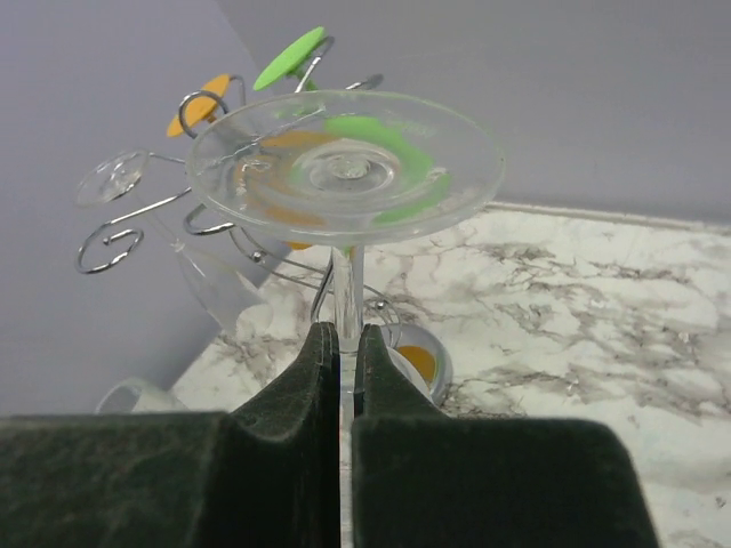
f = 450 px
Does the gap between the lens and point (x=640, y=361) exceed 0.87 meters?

No

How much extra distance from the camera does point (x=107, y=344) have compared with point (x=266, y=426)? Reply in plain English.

Depth-wise, point (x=107, y=344) exceeds point (x=266, y=426) by 0.581 meters.

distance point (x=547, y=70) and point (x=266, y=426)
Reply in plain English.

distance from point (x=547, y=70) to point (x=266, y=426) is roughly 0.525 meters

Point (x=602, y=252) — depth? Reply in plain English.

Point (x=602, y=252) sits 0.533 meters from the camera.

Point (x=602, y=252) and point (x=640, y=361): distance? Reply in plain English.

Between point (x=602, y=252) and point (x=640, y=361), the distance is 0.153 meters.

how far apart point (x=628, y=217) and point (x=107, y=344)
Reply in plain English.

The estimated distance from point (x=107, y=344) to point (x=628, y=217) is 0.733 meters.

